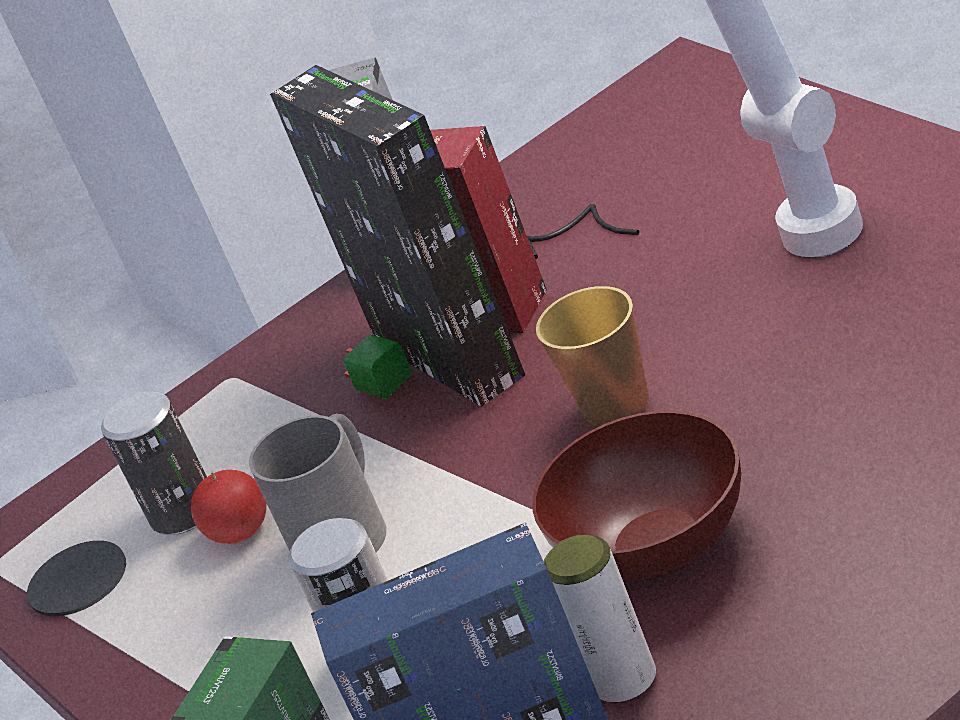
Q: How far is the can located at (155, 459) from me, looking through this camera? Reply in plain English.
A: The depth of the can located at (155, 459) is 225 cm.
Q: Which is the more distant of the cup located at (597, 352) and the surface at (721, 78)? Reply in plain English.
A: Comparing how far the cup located at (597, 352) and the surface at (721, 78) are from the camera, the farther is the surface at (721, 78).
Q: Distance from the mug located at (315, 476) to the coaster located at (76, 578)? Reply in plain English.
A: The direct distance between the coaster located at (76, 578) and the mug located at (315, 476) works out to 30 cm.
Q: I'm wondering how far the surface at (721, 78) is from the cup located at (597, 352). Reply in plain English.
A: The distance separating the cup located at (597, 352) and the surface at (721, 78) is roughly 58 cm.
Q: I'm wondering how far the can located at (155, 459) is from the surface at (373, 529). Reply in plain English.
A: In the real scene, the surface at (373, 529) and the can located at (155, 459) are separated by 22 cm, point to point.
Q: Tell me how far into the scene the coaster located at (76, 578) sits, measured from the camera. Reply in plain English.
A: From where the picture was taken, the coaster located at (76, 578) is about 229 cm away.
Q: quick q: the surface at (746, 279) farther from cam than the surface at (324, 542)?
A: Yep.
